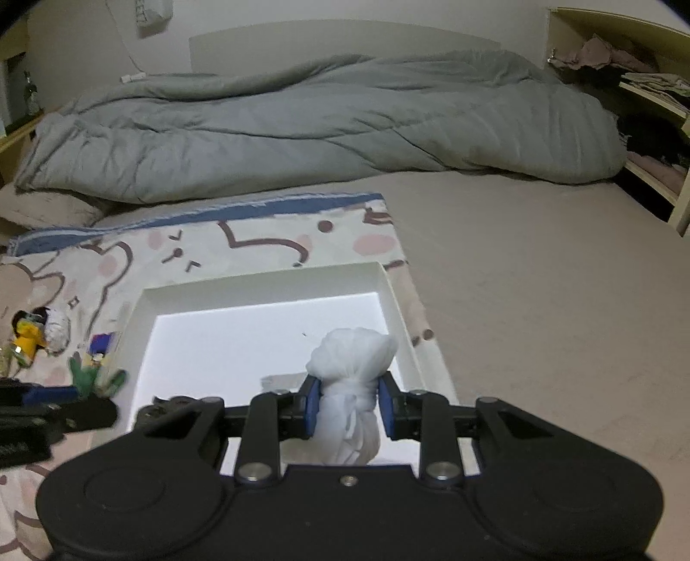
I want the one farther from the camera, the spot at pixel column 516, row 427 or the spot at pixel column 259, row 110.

the spot at pixel column 259, row 110

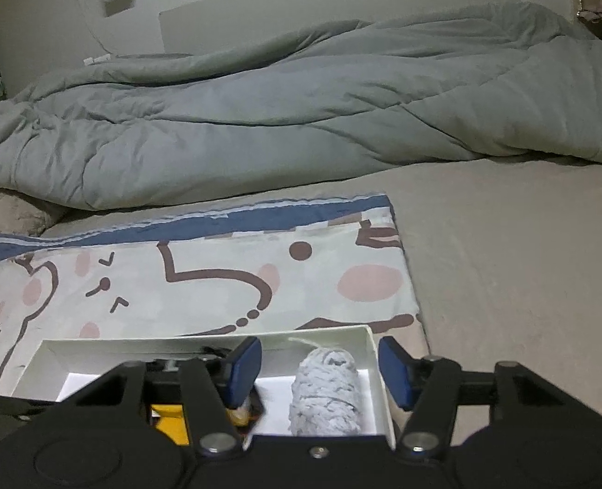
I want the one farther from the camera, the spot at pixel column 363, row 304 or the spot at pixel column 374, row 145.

the spot at pixel column 374, row 145

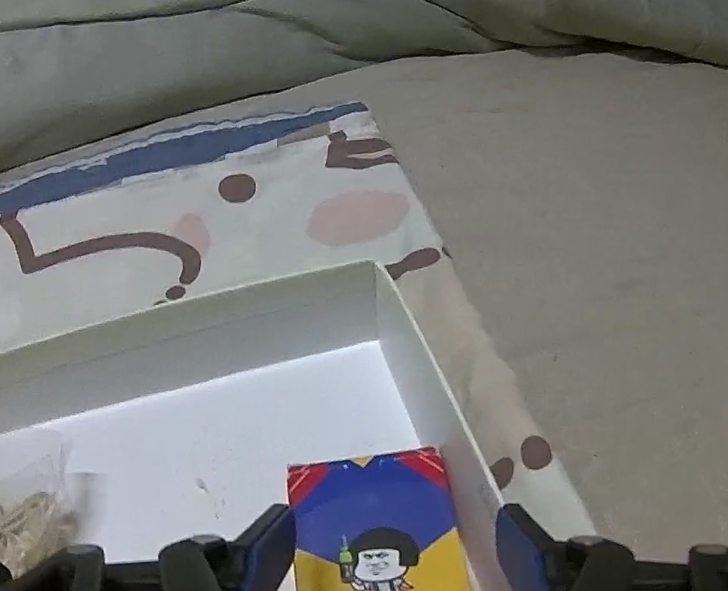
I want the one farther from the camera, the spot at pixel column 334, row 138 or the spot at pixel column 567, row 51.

the spot at pixel column 567, row 51

